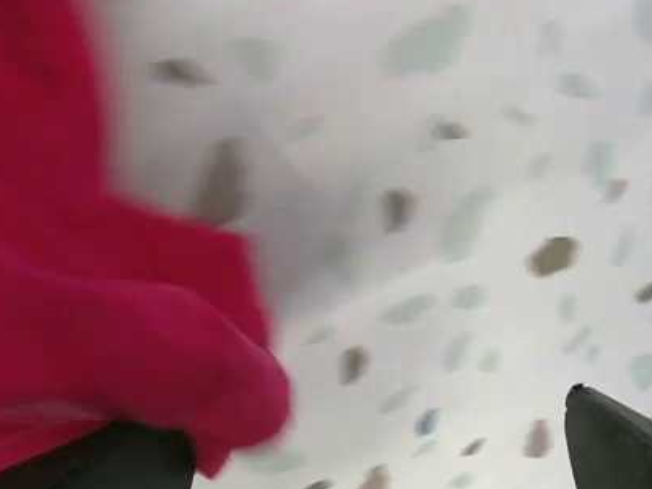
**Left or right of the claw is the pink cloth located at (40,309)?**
left

